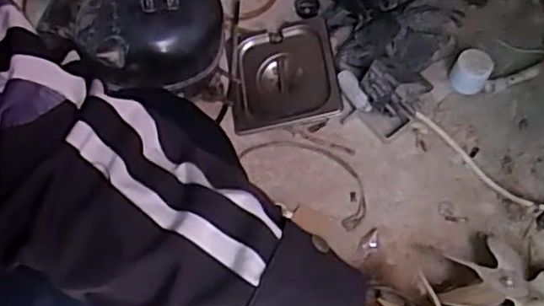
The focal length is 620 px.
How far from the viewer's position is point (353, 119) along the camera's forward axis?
890 mm

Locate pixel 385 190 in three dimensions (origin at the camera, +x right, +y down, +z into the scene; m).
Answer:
(0.152, 0.051, 0.848)

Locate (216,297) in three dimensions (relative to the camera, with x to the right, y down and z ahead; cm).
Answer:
(-2.5, 6.5, 28.1)

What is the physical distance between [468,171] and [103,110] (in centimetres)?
66.7

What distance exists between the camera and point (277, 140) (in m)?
0.887

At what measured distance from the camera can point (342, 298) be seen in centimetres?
28.6

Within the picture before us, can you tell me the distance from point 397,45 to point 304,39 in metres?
0.146

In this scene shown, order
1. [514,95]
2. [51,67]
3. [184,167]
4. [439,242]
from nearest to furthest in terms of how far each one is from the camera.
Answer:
1. [51,67]
2. [184,167]
3. [439,242]
4. [514,95]

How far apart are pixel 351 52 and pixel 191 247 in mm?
702

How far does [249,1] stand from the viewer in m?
0.972

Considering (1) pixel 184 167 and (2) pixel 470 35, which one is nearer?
(1) pixel 184 167

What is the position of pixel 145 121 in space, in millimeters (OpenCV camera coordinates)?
(-65, -16, 314)

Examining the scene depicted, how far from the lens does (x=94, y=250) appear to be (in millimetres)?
289

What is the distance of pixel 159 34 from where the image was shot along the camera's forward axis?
734 millimetres

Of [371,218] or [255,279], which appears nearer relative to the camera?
[255,279]

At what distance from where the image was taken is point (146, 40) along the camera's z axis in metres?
0.740

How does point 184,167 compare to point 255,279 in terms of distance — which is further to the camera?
point 184,167

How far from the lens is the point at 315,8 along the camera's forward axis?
0.981 m

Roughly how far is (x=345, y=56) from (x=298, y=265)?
691mm

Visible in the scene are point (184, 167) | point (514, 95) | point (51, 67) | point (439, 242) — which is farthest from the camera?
point (514, 95)

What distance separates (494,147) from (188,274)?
0.691m

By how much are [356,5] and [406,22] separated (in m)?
0.087

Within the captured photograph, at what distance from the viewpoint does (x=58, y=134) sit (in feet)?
0.932
